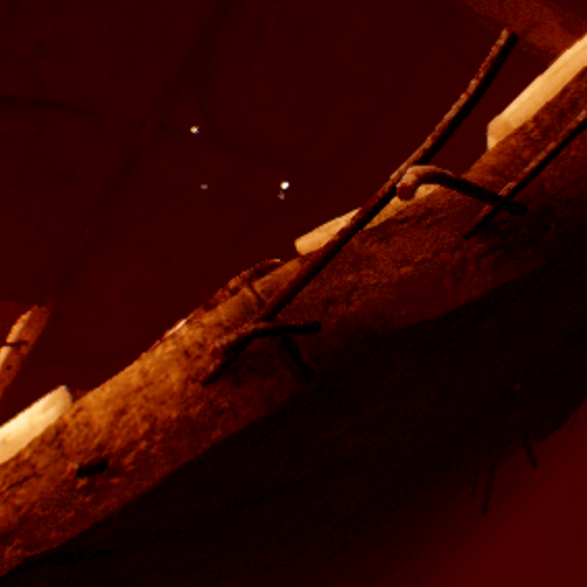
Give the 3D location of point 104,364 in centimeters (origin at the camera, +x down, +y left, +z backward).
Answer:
(66, 188, -707)

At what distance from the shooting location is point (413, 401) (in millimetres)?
2430

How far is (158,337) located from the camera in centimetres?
721

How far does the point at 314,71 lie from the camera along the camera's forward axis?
236 inches

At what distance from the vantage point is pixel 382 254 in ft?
6.19

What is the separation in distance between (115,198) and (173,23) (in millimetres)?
1639

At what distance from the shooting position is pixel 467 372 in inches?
99.7

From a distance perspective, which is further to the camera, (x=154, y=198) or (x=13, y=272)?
(x=154, y=198)

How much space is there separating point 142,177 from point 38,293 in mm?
1286

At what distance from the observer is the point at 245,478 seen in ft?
7.02

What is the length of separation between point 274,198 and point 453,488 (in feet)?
10.9

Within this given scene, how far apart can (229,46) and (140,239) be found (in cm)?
190

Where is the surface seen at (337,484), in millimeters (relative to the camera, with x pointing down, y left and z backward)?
(847, -213, -3145)

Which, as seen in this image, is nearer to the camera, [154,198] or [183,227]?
[154,198]

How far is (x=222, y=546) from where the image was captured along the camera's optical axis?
2.71 meters

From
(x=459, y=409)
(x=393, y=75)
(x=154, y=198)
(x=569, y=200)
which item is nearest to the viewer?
(x=569, y=200)

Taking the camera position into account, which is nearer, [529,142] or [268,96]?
[529,142]

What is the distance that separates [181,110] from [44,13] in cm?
168

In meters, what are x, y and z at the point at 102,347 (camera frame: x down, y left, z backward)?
(0.48, 1.84, -6.82)

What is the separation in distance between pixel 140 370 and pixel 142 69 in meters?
3.49

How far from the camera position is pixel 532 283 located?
6.63 ft

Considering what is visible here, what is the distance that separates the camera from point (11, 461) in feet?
6.08

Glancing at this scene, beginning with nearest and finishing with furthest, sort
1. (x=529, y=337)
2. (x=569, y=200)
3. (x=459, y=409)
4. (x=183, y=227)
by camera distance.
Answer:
(x=569, y=200)
(x=529, y=337)
(x=459, y=409)
(x=183, y=227)
